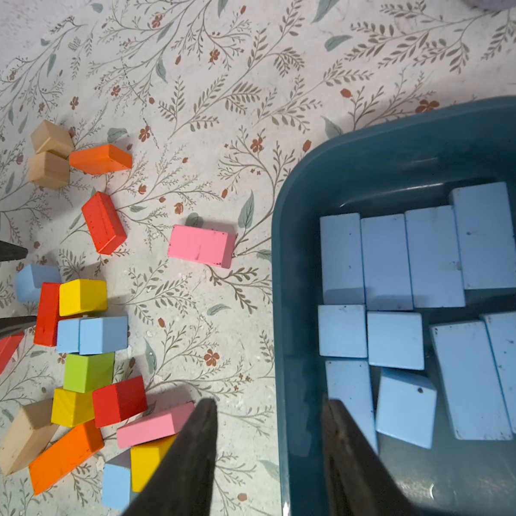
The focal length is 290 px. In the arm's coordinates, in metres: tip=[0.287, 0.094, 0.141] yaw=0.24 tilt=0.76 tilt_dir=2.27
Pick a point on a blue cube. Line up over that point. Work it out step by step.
Blue cube: pixel (394, 328)
Where the gripper would land: (334, 365)
Error right in the image ≈ 0.039 m
Error up in the image ≈ 0.023 m
Image right, in the arm's axes = (cos(yaw), sin(yaw)) = (cos(0.24), sin(0.24)) = (0.971, 0.238)
Image up, in the arm's axes = (-sin(yaw), cos(yaw)) = (-0.238, 0.971)
Move = error right × image right + error up × image up = 0.039 × (0.971, 0.238) + 0.023 × (-0.238, 0.971) = (0.032, 0.032) m
Goal = tip + move = (0.287, 0.094) + (0.032, 0.032) = (0.319, 0.126) m
Distance to move = √(0.032² + 0.032²) = 0.045 m
Lined up before moving (within 0.02 m)? 0.045 ≥ 0.02, so no
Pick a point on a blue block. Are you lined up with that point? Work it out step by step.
Blue block: pixel (477, 414)
Where the gripper would land: (334, 365)
Error right in the image ≈ 0.079 m
Error up in the image ≈ -0.020 m
Image right, in the arm's axes = (cos(yaw), sin(yaw)) = (cos(0.24), sin(0.24)) = (0.971, 0.238)
Image up, in the arm's axes = (-sin(yaw), cos(yaw)) = (-0.238, 0.971)
Move = error right × image right + error up × image up = 0.079 × (0.971, 0.238) + (-0.020) × (-0.238, 0.971) = (0.081, -0.001) m
Goal = tip + move = (0.287, 0.094) + (0.081, -0.001) = (0.368, 0.093) m
Distance to move = √(0.081² + (-0.001)²) = 0.081 m
Lined up (within 0.02 m)? 0.081 ≥ 0.02, so no
